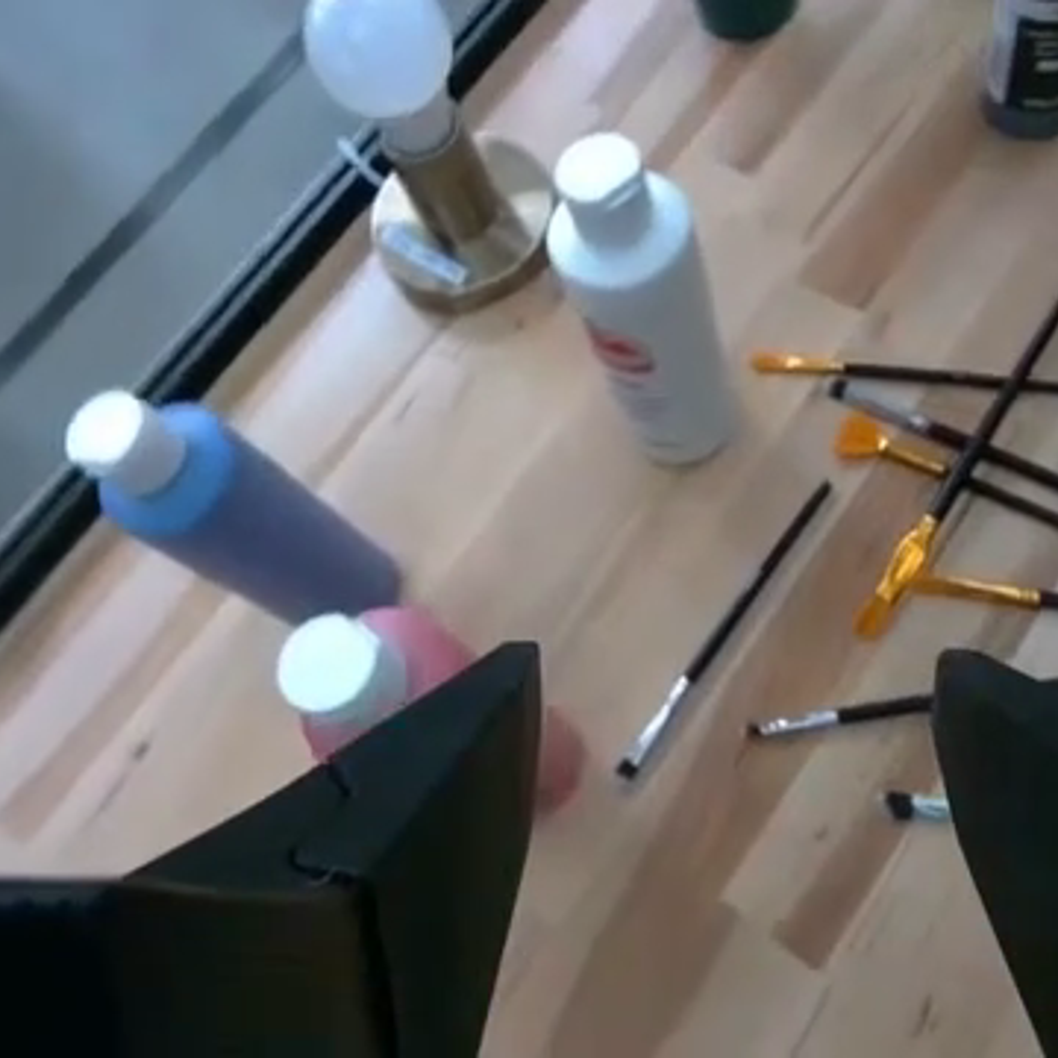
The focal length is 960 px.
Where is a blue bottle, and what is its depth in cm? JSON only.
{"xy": [201, 495], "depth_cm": 31.0}
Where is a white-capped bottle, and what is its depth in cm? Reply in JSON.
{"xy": [624, 245], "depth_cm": 30.5}
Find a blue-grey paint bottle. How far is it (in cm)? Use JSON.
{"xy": [1041, 69], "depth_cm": 41.7}
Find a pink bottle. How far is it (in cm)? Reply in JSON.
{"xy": [362, 662], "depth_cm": 24.4}
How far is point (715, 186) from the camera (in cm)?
48.3
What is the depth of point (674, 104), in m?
0.510
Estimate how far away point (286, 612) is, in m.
0.388
